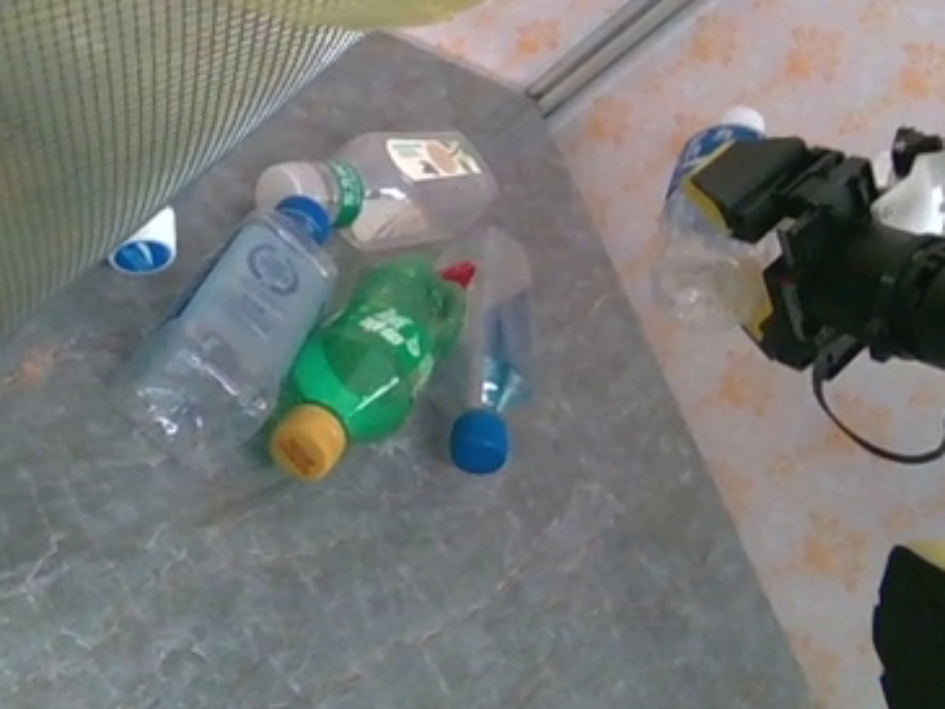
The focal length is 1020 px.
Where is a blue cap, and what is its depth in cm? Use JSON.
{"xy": [480, 441], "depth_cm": 53.4}
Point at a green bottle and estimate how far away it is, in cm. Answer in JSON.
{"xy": [363, 363], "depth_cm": 47.7}
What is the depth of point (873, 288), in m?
0.47
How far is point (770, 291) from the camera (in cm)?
51.9
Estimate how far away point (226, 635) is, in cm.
40.7
